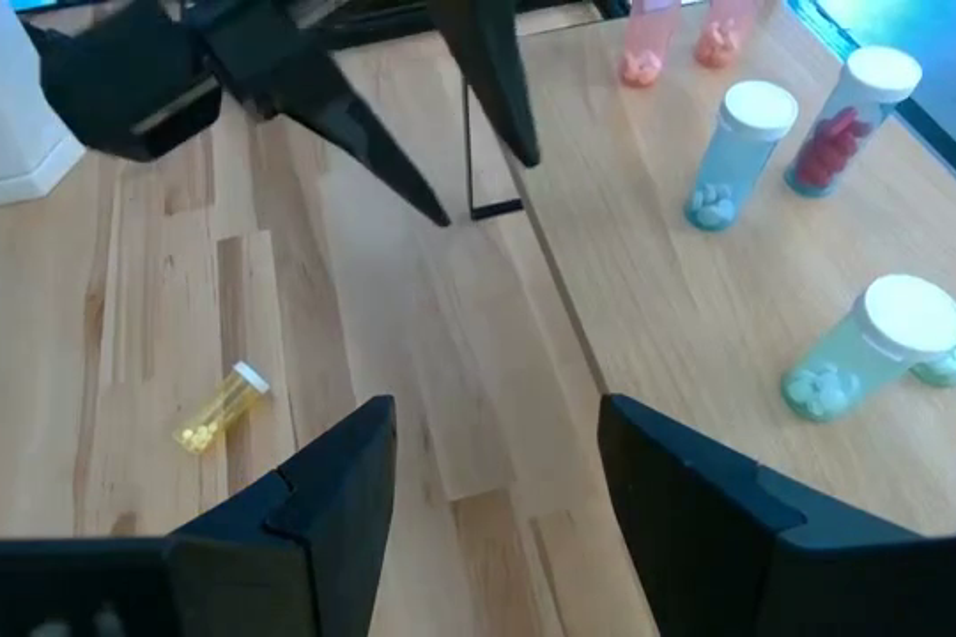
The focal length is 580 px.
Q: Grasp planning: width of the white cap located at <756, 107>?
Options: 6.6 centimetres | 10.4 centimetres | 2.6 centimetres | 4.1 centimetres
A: 2.6 centimetres
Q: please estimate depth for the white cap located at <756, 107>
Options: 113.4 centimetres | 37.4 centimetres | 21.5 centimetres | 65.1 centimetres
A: 21.5 centimetres
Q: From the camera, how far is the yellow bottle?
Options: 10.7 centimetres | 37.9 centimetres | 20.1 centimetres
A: 37.9 centimetres
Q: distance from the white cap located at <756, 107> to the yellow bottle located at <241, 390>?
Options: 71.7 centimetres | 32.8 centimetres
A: 32.8 centimetres
